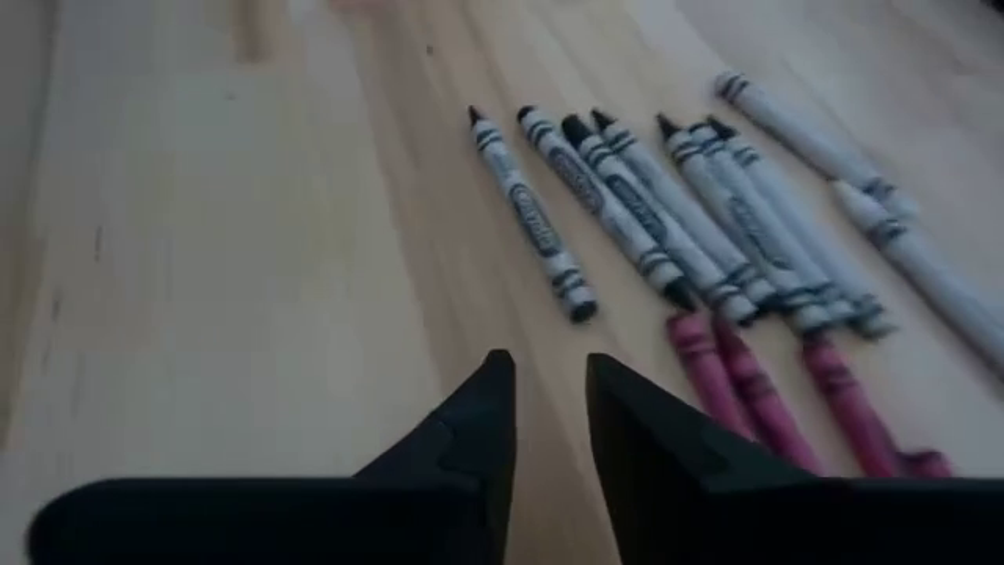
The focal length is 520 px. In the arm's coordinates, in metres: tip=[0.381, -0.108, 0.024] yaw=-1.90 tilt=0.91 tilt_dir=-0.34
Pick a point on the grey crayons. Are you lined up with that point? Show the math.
Grey crayons: at (629, 204)
Going straight down, the gripper lands at: (546, 414)
Error right in the image ≈ 0.029 m
Error up in the image ≈ 0.064 m
Image right, in the arm's axes = (cos(yaw), sin(yaw)) = (cos(-1.90), sin(-1.90)) = (-0.323, -0.946)
Image up, in the arm's axes = (-sin(yaw), cos(yaw)) = (0.946, -0.323)
Move = error right × image right + error up × image up = 0.029 × (-0.323, -0.946) + 0.064 × (0.946, -0.323) = (0.051, -0.048) m
Goal = tip + move = (0.381, -0.108) + (0.051, -0.048) = (0.432, -0.156) m
Distance to move = √(0.051² + (-0.048)²) = 0.070 m
Lined up (within 0.02 m)? 0.070 ≥ 0.02, so no
